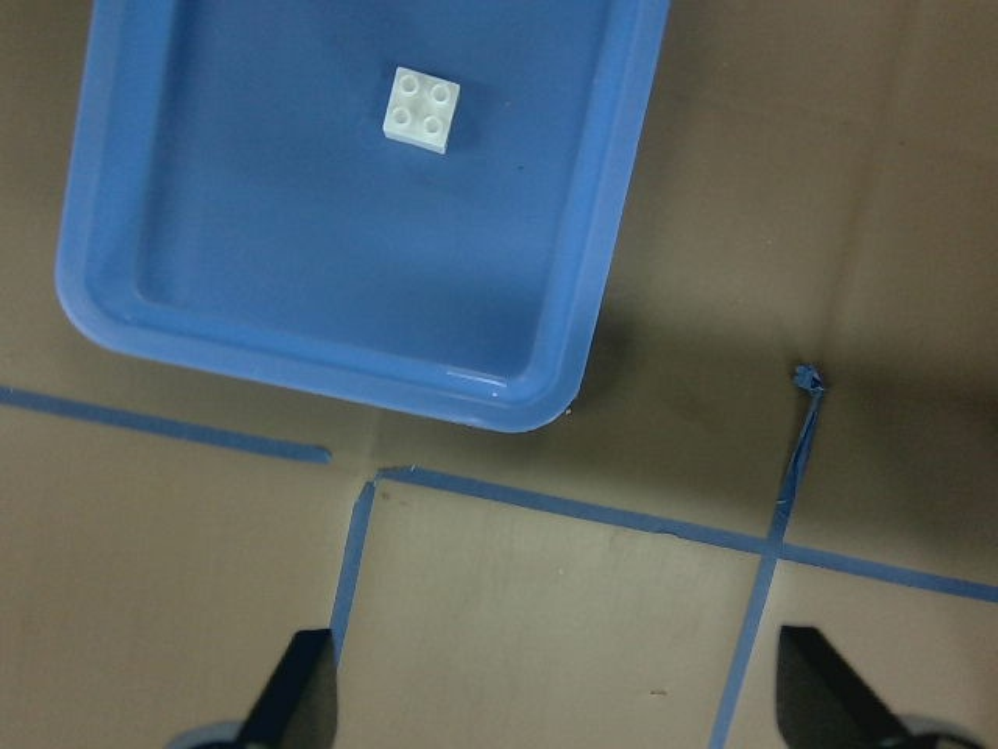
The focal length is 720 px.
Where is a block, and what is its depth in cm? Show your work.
Pixel: (421, 110)
Endpoints: (412, 143), (430, 75)
Apparent size = sqrt((430 - 412)**2 + (143 - 75)**2) = 70 px
Real size ~ 3.4 cm
Depth = focal length * real size / apparent size = 720 * 3.4 / 70 = 35.0 cm
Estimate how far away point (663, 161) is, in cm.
39.4
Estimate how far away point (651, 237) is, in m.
0.400
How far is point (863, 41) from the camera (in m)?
0.392
